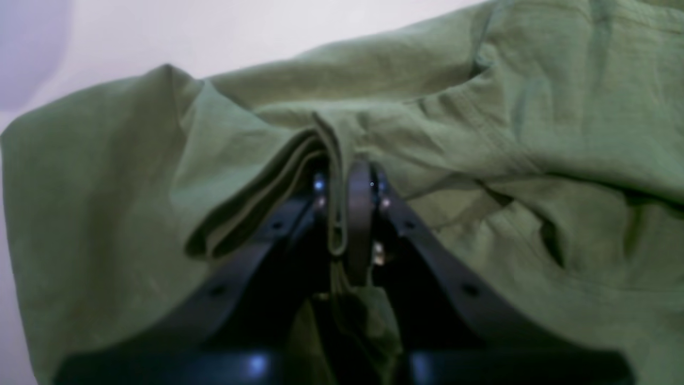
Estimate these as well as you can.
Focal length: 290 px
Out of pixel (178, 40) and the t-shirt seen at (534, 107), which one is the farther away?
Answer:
Pixel (178, 40).
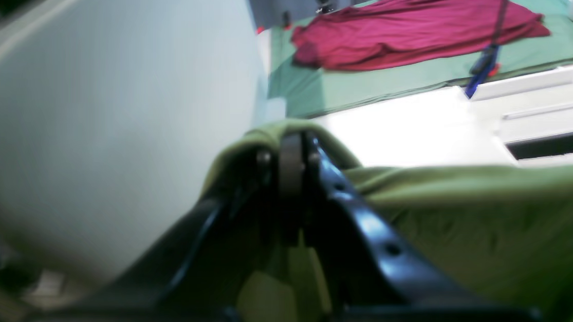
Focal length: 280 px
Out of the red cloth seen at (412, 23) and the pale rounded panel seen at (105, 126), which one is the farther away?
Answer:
The red cloth.
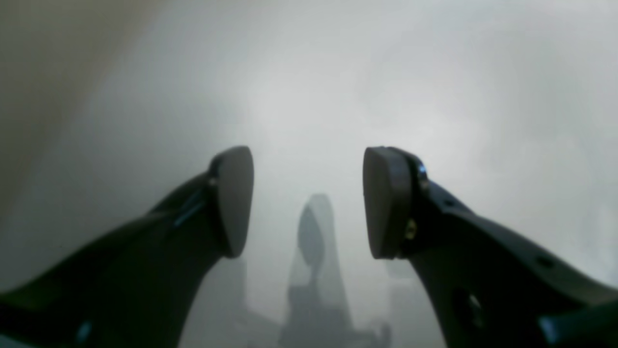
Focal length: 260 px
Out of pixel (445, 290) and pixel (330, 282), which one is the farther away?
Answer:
Pixel (330, 282).
